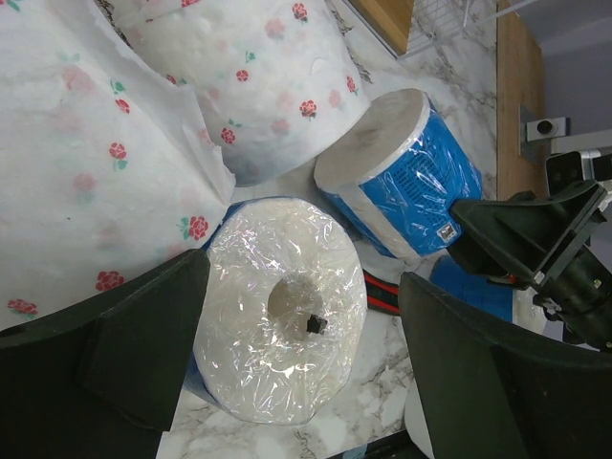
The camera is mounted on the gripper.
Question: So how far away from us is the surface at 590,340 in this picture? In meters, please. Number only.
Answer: 0.339

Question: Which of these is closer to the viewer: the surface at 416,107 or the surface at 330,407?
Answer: surface at 416,107

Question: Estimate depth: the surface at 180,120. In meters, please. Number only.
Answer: 0.137

